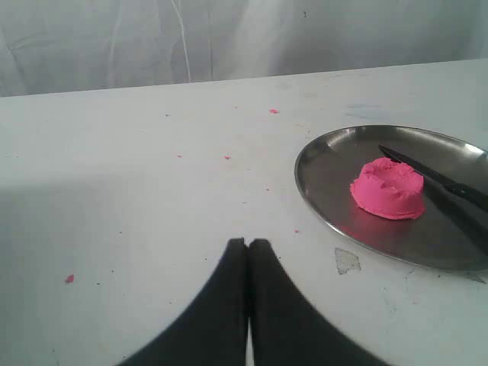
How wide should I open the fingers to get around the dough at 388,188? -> 6.7 centimeters.
